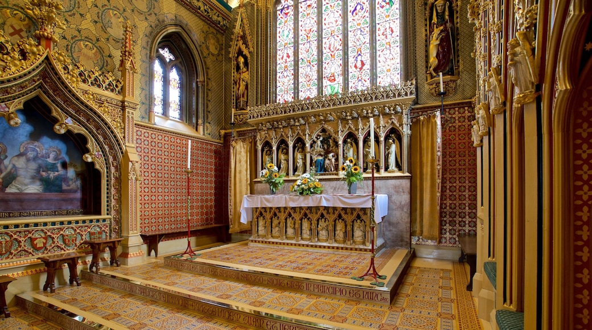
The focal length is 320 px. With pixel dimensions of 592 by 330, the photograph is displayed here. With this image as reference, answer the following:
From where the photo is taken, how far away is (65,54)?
6.37 m

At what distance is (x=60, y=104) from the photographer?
249 inches

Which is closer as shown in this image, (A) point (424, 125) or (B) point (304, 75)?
(A) point (424, 125)

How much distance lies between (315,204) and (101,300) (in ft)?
14.3

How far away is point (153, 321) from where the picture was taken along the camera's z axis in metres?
4.12

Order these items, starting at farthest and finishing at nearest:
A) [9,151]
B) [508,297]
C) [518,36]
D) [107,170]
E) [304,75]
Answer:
1. [304,75]
2. [107,170]
3. [9,151]
4. [508,297]
5. [518,36]

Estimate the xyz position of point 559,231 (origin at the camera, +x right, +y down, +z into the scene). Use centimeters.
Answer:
(155, 39, 186)

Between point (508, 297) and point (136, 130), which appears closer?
point (508, 297)

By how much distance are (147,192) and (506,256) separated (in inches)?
308

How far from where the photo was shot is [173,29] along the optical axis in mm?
9266

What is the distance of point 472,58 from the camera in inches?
297

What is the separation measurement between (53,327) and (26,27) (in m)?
5.47

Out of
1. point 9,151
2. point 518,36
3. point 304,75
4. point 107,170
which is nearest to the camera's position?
point 518,36

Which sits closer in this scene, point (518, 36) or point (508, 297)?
point (518, 36)

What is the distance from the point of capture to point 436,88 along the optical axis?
7812mm

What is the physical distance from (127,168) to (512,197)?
740 centimetres

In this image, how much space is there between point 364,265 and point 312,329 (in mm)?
2581

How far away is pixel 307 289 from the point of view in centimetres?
484

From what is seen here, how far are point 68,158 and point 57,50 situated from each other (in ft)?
7.38

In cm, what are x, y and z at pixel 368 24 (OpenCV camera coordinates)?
(210, -405, 911)

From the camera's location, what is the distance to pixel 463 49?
770cm

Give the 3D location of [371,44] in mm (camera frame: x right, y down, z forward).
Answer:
(2144, -3439, 8969)

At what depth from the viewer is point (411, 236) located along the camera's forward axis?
7.70 m
